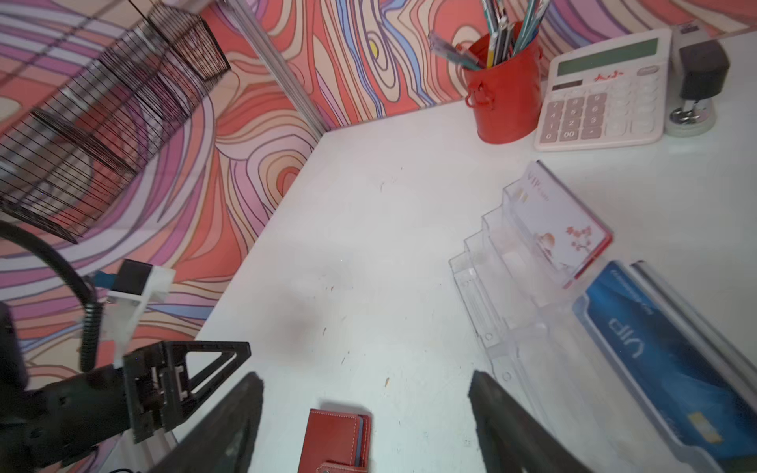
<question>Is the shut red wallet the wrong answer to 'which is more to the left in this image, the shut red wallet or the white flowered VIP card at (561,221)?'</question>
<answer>No</answer>
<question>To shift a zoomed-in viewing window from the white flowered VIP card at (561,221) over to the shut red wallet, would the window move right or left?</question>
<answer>Left</answer>
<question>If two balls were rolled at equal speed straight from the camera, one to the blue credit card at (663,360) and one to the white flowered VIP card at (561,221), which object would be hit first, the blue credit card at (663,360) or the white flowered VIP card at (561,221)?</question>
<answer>The blue credit card</answer>
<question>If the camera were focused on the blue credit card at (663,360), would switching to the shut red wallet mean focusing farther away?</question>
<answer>Yes</answer>
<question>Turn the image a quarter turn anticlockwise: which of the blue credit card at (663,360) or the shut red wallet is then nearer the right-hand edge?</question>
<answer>The shut red wallet</answer>
